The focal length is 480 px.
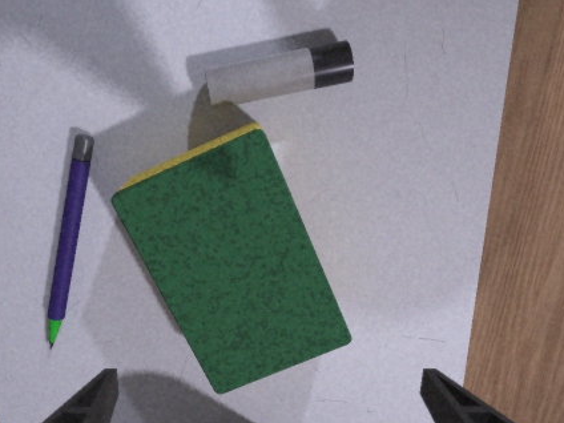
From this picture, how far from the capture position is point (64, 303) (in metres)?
0.243

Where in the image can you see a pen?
(69,232)

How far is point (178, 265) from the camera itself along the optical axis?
0.211m

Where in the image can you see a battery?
(280, 75)

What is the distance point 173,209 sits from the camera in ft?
0.669

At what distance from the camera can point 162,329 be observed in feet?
0.855

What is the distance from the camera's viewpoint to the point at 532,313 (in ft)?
0.926

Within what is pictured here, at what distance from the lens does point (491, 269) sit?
0.892 feet

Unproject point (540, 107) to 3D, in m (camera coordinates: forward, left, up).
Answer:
(0.251, -0.125, 0.050)

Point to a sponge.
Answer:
(233, 258)

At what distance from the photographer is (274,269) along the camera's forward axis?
21.6cm

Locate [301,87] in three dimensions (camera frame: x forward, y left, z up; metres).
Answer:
(0.220, -0.008, 0.055)

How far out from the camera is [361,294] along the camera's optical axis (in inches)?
10.53
